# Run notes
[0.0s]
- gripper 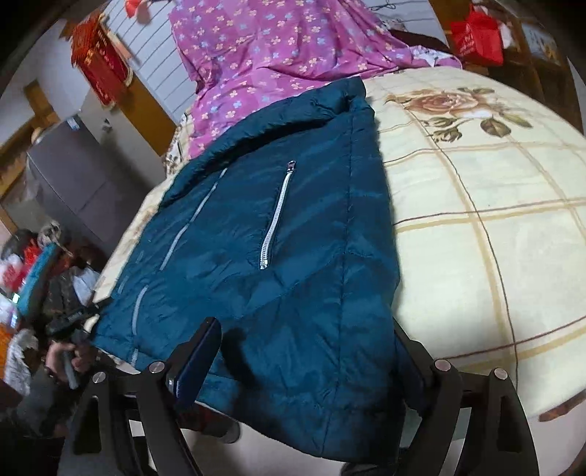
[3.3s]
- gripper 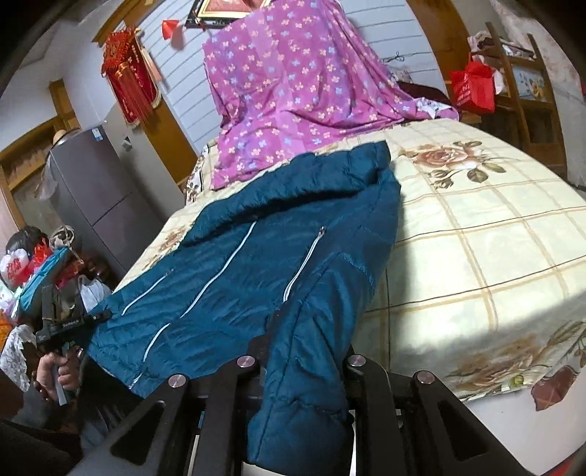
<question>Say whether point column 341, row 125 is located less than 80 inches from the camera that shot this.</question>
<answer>yes</answer>
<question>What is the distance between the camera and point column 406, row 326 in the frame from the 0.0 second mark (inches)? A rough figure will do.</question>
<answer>4</answer>
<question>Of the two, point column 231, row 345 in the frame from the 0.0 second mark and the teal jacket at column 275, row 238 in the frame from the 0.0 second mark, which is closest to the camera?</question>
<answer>point column 231, row 345 in the frame from the 0.0 second mark</answer>
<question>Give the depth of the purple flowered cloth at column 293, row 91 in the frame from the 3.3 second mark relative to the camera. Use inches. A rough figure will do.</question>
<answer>39</answer>
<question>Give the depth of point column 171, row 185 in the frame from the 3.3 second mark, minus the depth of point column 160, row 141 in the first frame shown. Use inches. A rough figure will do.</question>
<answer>13</answer>
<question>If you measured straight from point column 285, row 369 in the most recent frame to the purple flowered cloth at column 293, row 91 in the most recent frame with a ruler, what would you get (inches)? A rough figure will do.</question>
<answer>52</answer>
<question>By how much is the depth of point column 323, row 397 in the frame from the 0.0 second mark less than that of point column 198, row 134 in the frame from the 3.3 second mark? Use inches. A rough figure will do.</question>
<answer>50</answer>
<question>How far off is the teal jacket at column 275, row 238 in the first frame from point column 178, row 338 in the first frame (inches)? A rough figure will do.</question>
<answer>4</answer>
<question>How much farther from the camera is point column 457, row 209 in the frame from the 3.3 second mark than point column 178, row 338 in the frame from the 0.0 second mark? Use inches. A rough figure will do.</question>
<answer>4</answer>
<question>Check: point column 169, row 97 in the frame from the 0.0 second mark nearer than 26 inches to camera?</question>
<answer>no</answer>
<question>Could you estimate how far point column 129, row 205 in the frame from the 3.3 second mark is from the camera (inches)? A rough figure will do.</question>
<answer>54</answer>
